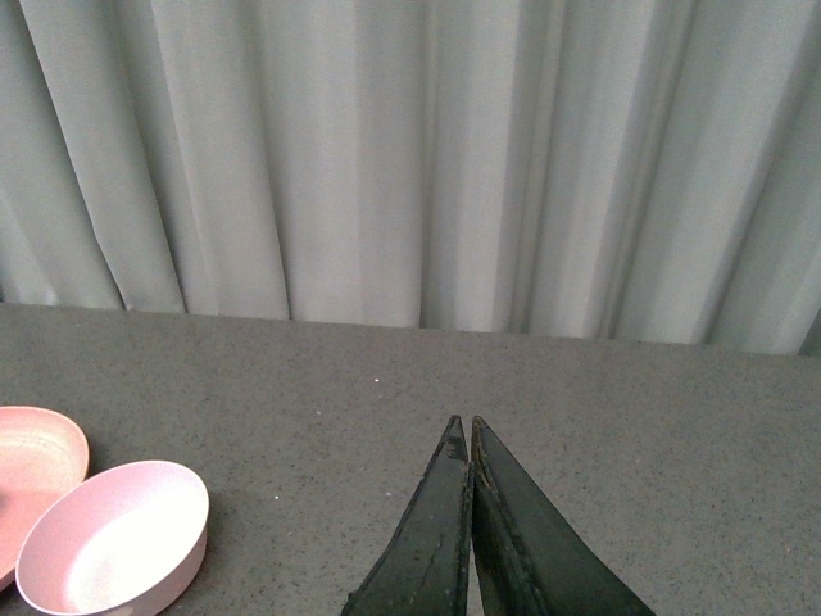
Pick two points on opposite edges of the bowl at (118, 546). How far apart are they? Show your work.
Physical size ≈ 12.2 cm
Opposite edges: (27, 538), (205, 538)
Size in pixels = 205 - 27 = 178 px
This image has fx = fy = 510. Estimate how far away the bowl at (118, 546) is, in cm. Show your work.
Distance = focal length · physical size / size in pixels = 510 · 12.2 / 178 = 35.0 cm
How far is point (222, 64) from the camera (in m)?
0.504
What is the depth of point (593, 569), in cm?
6.4
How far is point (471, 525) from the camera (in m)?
0.084
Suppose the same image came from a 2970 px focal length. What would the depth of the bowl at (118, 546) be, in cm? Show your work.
Distance = focal length · physical size / size in pixels = 2970 · 12.2 / 178 = 203.6 cm
